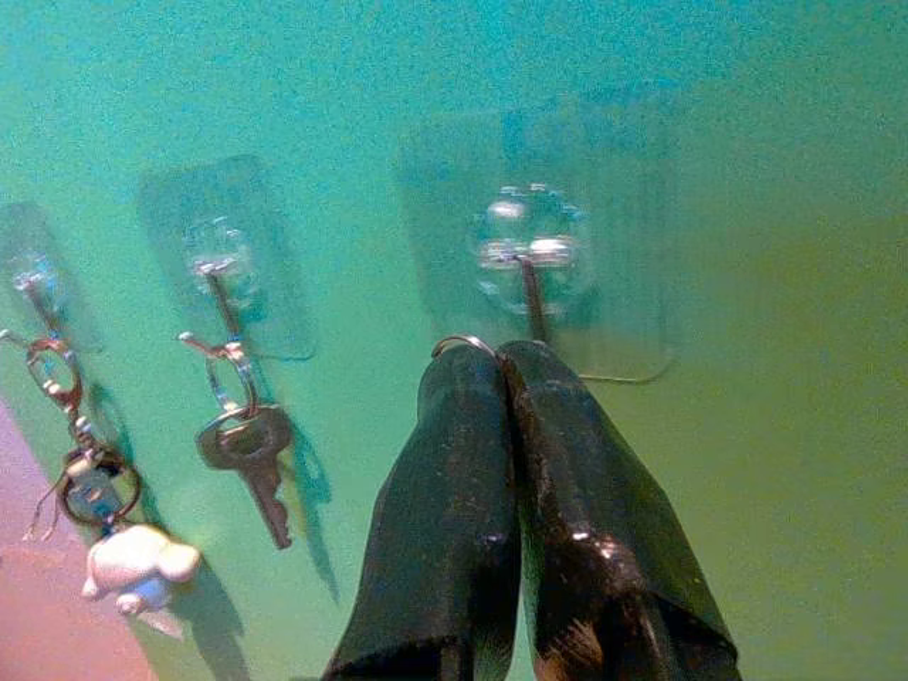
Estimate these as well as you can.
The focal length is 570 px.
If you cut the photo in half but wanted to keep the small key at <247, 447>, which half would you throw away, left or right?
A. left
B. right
B
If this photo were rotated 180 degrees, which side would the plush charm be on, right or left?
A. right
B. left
A
